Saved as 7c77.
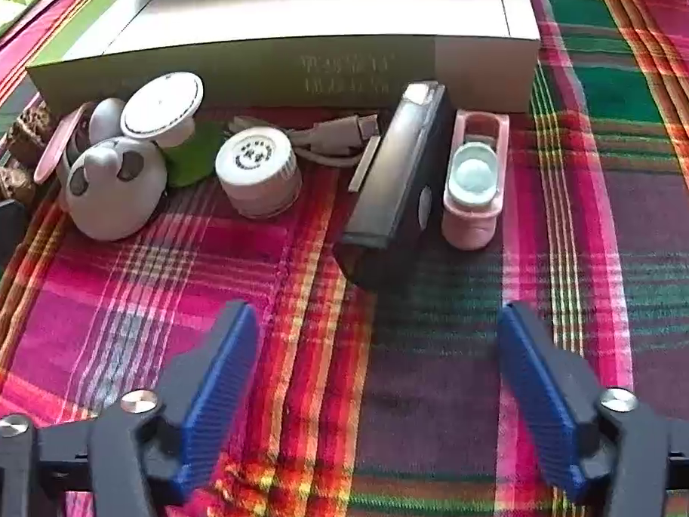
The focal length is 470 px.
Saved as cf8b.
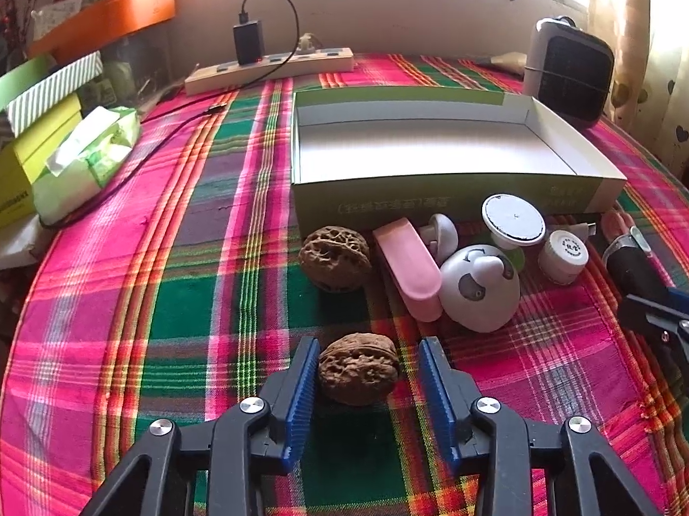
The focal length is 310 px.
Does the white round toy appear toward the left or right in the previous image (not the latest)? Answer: Left
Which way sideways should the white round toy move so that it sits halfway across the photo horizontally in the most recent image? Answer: Left
